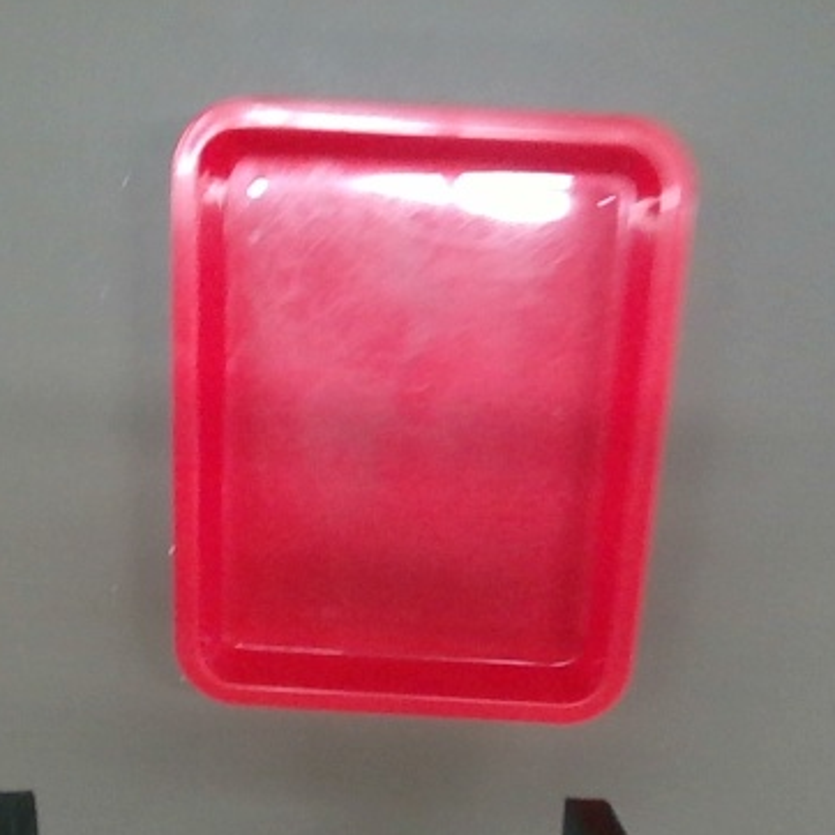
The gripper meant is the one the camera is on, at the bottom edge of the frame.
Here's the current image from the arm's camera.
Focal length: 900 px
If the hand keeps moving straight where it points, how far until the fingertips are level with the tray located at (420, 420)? Close to 35.6 cm.
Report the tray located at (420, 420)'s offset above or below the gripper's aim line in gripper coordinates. It's 6.0 cm up.
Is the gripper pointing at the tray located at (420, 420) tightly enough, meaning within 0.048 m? no
